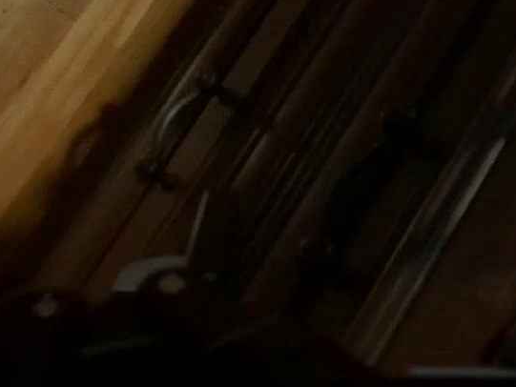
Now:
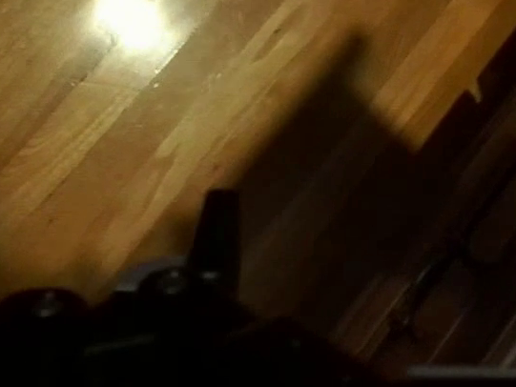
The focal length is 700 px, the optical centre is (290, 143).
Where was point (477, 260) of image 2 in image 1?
[233, 94]
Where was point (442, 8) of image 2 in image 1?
out of view
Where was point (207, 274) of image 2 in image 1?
on the gripper
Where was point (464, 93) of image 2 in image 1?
out of view
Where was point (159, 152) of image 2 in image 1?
out of view
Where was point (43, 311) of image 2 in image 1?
on the gripper
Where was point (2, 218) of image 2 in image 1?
out of view
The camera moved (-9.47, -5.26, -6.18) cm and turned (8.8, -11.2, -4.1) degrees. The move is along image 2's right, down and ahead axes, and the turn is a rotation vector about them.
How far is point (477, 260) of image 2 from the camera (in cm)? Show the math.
In image 1: (233, 94)
Lens distortion: small
Without the rotation = (233, 94) rotated by (-8.8, 11.2, 4.1) degrees = (370, 203)
Shift in x = 370 − 477 = -107 px
Pixels from centre = 370 − 290 = 80 px
Depth = (focal length × move right − pixels from centre × move ahead) ÷ shift = (700 × (-9.47) − 80 × (-6.18)) ÷ (-107) = (-6629 − (-494.4)) ÷ (-107) = -6134.6 ÷ (-107) = 57.3 cm
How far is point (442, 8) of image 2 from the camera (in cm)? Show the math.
In image 1: out of view, so can't triangulate
Estimated depth ≈ 83.3 cm
